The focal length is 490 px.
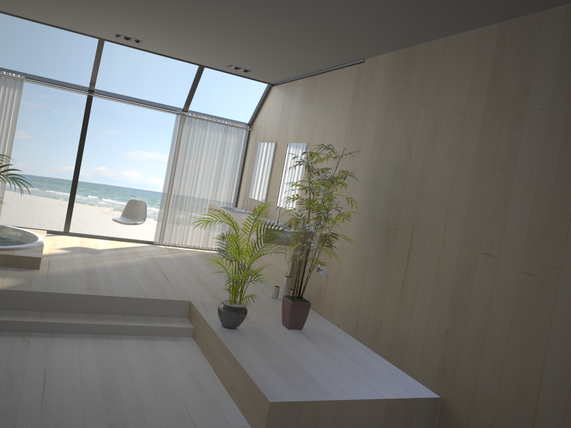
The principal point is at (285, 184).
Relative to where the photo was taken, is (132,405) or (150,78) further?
(150,78)

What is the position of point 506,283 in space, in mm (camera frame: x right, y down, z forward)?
(1434, 644, 3210)

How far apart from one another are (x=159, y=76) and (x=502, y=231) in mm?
15741

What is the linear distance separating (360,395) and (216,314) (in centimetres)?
173

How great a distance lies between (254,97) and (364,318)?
1428 centimetres

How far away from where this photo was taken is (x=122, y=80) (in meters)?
16.9

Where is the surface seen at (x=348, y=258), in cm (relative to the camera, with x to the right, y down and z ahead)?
(63, 74, 492)

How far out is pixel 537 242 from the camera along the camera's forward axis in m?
3.05

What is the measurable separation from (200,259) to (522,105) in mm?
5010

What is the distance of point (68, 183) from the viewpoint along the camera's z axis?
54.2ft

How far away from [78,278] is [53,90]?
42.7 ft

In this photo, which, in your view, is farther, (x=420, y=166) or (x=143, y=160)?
(x=143, y=160)

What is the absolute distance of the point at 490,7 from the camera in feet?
11.1

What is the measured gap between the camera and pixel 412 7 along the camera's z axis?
3.63 metres

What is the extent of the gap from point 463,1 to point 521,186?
131 cm

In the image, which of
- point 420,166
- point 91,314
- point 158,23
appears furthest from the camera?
point 158,23

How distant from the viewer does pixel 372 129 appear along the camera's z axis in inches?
193

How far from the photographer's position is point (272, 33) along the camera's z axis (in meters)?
4.91

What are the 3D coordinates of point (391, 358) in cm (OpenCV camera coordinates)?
(88, 145, 410)

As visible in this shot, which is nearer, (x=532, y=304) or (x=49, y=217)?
(x=532, y=304)

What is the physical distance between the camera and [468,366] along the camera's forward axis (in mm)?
3379

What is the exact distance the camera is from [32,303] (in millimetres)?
4293

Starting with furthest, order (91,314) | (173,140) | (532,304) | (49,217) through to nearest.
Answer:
1. (49,217)
2. (173,140)
3. (91,314)
4. (532,304)
